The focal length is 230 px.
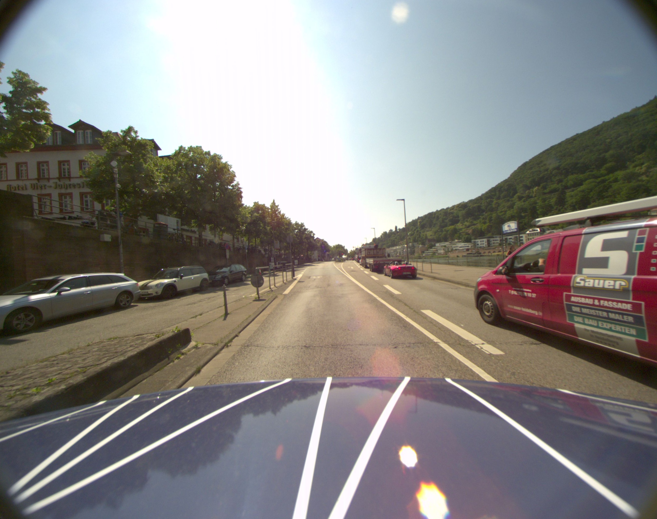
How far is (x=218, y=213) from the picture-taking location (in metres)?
21.1

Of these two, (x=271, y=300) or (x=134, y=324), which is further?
(x=271, y=300)

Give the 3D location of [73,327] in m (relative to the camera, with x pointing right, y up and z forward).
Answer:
(-7.74, -1.97, 6.98)

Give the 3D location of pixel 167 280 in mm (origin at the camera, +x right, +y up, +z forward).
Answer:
(-8041, -914, 11401)

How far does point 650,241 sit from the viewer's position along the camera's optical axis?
8.08 ft

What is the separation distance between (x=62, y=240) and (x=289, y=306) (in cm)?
973

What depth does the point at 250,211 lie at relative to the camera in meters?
29.2

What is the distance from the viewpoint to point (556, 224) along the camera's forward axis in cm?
372

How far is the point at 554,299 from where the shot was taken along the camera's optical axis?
3.38 m

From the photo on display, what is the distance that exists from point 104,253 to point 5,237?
114 inches

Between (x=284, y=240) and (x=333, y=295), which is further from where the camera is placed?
(x=284, y=240)

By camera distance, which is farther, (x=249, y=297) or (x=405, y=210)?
(x=405, y=210)

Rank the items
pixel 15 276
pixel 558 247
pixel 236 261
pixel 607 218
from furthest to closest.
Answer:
1. pixel 236 261
2. pixel 15 276
3. pixel 558 247
4. pixel 607 218

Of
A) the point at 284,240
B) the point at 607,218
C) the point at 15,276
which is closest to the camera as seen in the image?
the point at 607,218

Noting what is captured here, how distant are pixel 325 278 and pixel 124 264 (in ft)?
40.6

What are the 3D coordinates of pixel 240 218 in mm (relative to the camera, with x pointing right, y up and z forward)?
(-9101, 4406, 23439)

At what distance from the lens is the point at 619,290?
2639mm

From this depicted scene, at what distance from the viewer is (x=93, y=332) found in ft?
21.0

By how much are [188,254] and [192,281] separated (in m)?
5.15

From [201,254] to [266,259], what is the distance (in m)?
13.9

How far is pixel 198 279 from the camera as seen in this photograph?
13198 mm

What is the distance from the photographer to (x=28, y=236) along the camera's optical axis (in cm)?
840

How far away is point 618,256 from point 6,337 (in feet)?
39.9
